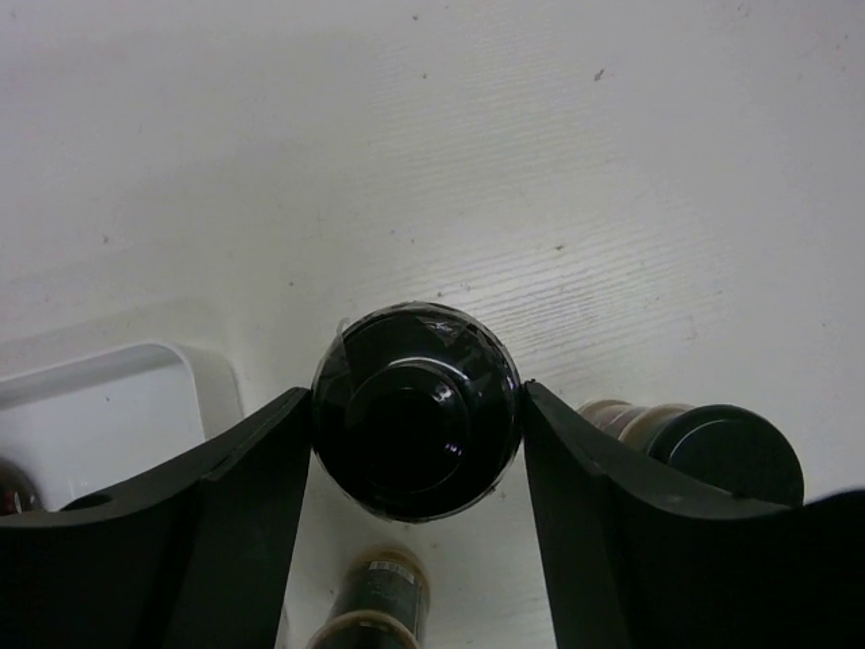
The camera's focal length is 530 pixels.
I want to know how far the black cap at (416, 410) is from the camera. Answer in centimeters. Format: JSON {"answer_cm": 12.5}
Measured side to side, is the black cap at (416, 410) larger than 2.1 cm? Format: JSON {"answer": true}
